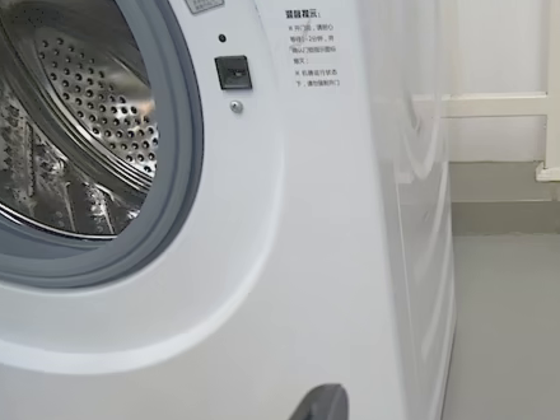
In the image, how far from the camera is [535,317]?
2.851 ft

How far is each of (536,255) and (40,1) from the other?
2.607ft

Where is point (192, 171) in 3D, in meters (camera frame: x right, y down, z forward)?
(-0.059, -0.026, 0.483)

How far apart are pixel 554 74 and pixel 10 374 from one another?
0.938m

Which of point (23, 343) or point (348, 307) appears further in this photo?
point (23, 343)

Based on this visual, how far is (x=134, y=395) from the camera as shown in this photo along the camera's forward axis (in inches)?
22.61

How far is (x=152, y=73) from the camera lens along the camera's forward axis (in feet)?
1.476

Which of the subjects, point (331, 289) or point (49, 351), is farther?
point (49, 351)

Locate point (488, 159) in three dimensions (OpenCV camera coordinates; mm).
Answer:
(417, -108, 1252)

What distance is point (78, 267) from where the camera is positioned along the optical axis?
55.4cm

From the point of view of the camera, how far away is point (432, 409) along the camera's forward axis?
618 millimetres

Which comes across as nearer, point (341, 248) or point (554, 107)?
point (341, 248)

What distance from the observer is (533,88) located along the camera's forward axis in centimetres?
113.8

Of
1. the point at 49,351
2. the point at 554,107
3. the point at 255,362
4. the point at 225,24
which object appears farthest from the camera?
the point at 554,107

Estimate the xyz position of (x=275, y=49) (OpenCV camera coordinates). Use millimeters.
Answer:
(-1, -95, 407)

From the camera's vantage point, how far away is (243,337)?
509mm

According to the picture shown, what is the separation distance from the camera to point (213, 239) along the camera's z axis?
0.500 meters

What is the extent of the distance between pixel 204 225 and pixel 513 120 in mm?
879

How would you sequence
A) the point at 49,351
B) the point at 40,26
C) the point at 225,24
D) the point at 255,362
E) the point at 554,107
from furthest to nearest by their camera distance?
the point at 554,107 > the point at 40,26 > the point at 49,351 > the point at 255,362 > the point at 225,24

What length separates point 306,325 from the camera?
0.484 metres

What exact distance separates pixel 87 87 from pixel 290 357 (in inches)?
16.01

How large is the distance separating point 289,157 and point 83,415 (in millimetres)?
332

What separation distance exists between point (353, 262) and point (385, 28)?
0.162 metres
